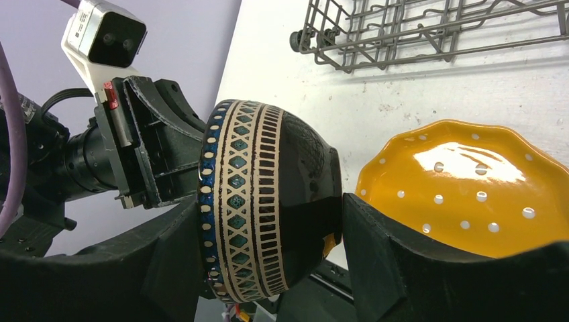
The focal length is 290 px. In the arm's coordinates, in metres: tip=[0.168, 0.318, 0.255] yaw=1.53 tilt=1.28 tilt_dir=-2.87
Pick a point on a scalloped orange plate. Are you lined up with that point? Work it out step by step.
Scalloped orange plate: pixel (459, 179)
Spot straight below the gripper: (426, 217)
Error right in the image ≈ 0.034 m
Error up in the image ≈ 0.033 m
Image right, in the arm's axes = (cos(yaw), sin(yaw)) = (cos(1.53), sin(1.53)) = (0.041, 0.999)
Image up, in the arm's axes = (-sin(yaw), cos(yaw)) = (-0.999, 0.041)
Move = error right × image right + error up × image up = 0.034 × (0.041, 0.999) + 0.033 × (-0.999, 0.041) = (-0.032, 0.035) m
New position = tip + move = (0.168, 0.318) + (-0.032, 0.035) = (0.136, 0.353) m
Length of the move = √((-0.032)² + 0.035²) = 0.047 m
Lined up (within 0.02 m)? 0.047 ≥ 0.02, so no
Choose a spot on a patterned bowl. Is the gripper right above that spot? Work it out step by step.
Patterned bowl: pixel (269, 189)
Spot straight below the gripper: (426, 217)
Error right in the image ≈ 0.022 m (measured parallel to the ground, though from here the point appears left of the landing spot)
Error up in the image ≈ -0.002 m
Image right, in the arm's axes = (cos(yaw), sin(yaw)) = (cos(1.53), sin(1.53)) = (0.041, 0.999)
Image up, in the arm's axes = (-sin(yaw), cos(yaw)) = (-0.999, 0.041)
Move = error right × image right + error up × image up = 0.022 × (0.041, 0.999) + (-0.002) × (-0.999, 0.041) = (0.003, 0.022) m
New position = tip + move = (0.168, 0.318) + (0.003, 0.022) = (0.171, 0.340) m
Length of the move = √(0.003² + 0.022²) = 0.022 m
Lined up (within 0.02 m)? 0.022 ≥ 0.02, so no
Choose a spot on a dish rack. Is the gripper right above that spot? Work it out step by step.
Dish rack: pixel (411, 41)
Spot straight below the gripper: (426, 217)
Error right in the image ≈ -0.005 m
Error up in the image ≈ 0.232 m
Image right, in the arm's axes = (cos(yaw), sin(yaw)) = (cos(1.53), sin(1.53)) = (0.041, 0.999)
Image up, in the arm's axes = (-sin(yaw), cos(yaw)) = (-0.999, 0.041)
Move = error right × image right + error up × image up = -0.005 × (0.041, 0.999) + 0.232 × (-0.999, 0.041) = (-0.232, 0.005) m
New position = tip + move = (0.168, 0.318) + (-0.232, 0.005) = (-0.064, 0.323) m
Length of the move = √((-0.232)² + 0.005²) = 0.232 m
Lined up (within 0.02 m)? 0.232 ≥ 0.02, so no
